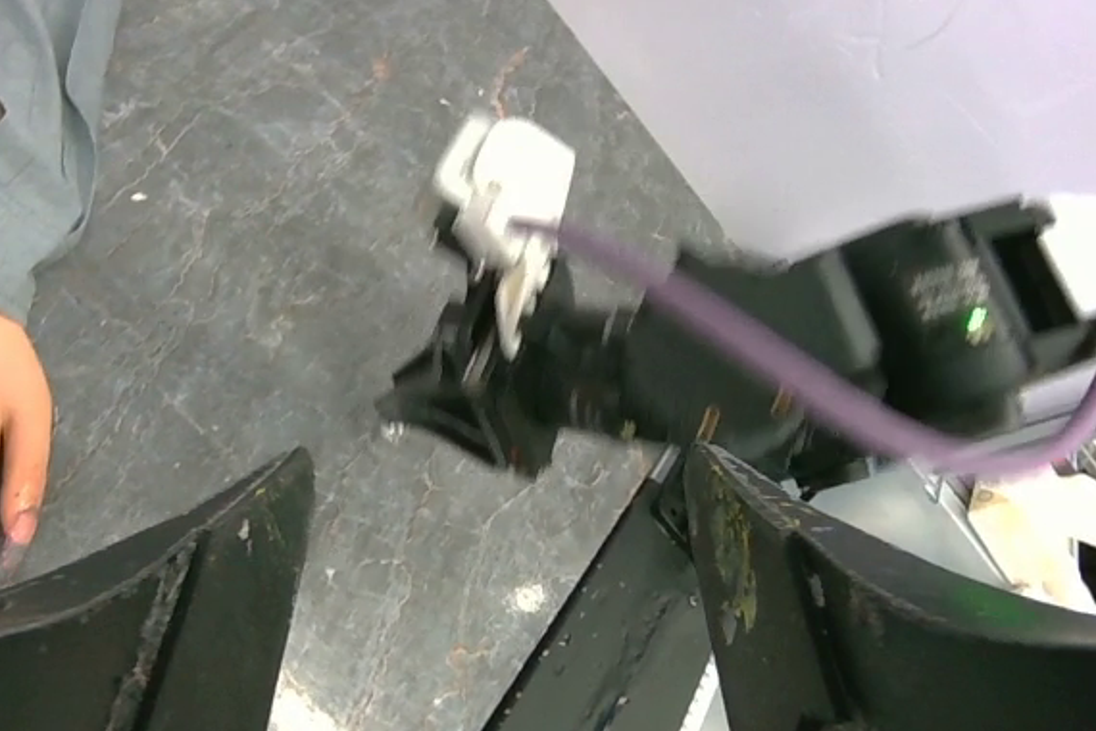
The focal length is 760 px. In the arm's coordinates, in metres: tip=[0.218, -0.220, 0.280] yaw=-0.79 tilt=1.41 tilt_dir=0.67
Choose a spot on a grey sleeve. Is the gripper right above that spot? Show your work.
Grey sleeve: at (20, 24)
Where the gripper would land: (182, 641)
Gap right in the picture ≈ -0.141 m
Gap up in the picture ≈ 0.272 m
Picture right, in the arm's axes = (cos(yaw), sin(yaw)) = (cos(-0.79), sin(-0.79)) = (0.704, -0.710)
Picture up, in the arm's axes = (-sin(yaw), cos(yaw)) = (0.710, 0.704)
Move = gap right × picture right + gap up × picture up = -0.141 × (0.704, -0.710) + 0.272 × (0.710, 0.704) = (0.094, 0.292) m
Goal = tip + move = (0.218, -0.220) + (0.094, 0.292) = (0.312, 0.072) m
Distance to move = √(0.094² + 0.292²) = 0.307 m
Lined up (within 0.02 m)? 0.307 ≥ 0.02, so no
